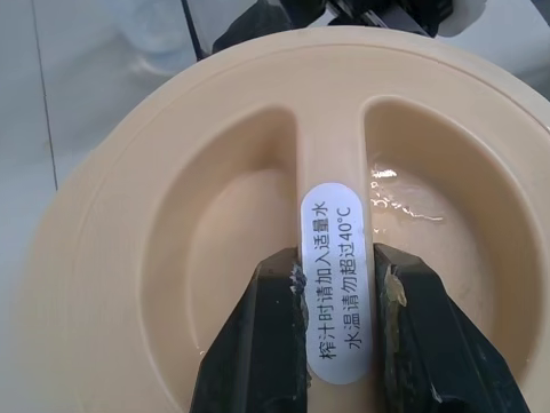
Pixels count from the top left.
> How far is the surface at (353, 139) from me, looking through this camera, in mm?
114 millimetres.
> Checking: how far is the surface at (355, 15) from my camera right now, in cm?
15.0 centimetres.
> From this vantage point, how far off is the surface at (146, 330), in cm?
10.4 centimetres.
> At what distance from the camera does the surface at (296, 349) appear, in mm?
66 millimetres.
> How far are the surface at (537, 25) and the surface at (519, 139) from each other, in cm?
27.2 centimetres.
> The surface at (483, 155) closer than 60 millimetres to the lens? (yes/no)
No.
